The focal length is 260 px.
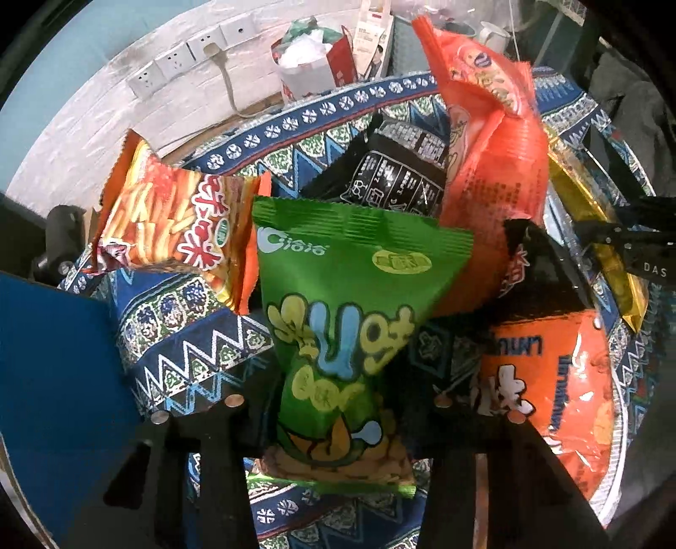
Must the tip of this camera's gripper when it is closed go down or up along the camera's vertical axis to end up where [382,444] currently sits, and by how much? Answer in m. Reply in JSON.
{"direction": "down", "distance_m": 0.019}

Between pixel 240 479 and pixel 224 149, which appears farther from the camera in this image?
pixel 224 149

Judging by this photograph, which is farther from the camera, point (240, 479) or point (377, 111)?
point (377, 111)

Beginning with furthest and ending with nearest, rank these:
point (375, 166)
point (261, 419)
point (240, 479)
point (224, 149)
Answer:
point (224, 149), point (375, 166), point (261, 419), point (240, 479)

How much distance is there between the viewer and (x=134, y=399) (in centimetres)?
11.9

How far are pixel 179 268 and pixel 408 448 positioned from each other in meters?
0.116

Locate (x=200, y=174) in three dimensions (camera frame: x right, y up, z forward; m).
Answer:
(-0.062, 0.050, 0.098)

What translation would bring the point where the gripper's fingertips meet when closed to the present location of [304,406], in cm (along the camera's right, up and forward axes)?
(-1.0, -0.3, -5.6)

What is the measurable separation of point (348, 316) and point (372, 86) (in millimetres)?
177

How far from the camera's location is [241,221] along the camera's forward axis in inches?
4.80

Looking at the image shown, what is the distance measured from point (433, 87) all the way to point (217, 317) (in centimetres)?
23.0

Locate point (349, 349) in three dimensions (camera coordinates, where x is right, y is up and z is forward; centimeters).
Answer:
(0.4, -1.9, 7.3)

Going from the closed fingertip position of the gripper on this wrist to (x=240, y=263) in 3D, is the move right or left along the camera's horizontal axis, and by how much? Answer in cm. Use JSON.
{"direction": "left", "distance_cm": 4.7}

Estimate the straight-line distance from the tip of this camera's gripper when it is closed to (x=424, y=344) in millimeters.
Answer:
48

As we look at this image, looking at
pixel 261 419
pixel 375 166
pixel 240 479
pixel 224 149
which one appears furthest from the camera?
pixel 224 149

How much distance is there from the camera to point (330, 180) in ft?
0.371

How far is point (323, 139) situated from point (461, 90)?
0.100 meters

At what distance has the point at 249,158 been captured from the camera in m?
0.144

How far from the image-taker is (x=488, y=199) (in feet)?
0.271

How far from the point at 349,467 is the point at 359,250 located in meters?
0.071

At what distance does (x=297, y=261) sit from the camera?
0.244ft

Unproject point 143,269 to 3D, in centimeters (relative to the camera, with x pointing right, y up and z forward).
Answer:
(-9.2, 0.7, 9.9)

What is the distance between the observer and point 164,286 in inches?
4.99

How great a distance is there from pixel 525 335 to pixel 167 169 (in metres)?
0.164

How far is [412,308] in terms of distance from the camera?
2.85 inches

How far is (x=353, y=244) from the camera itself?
0.076 metres
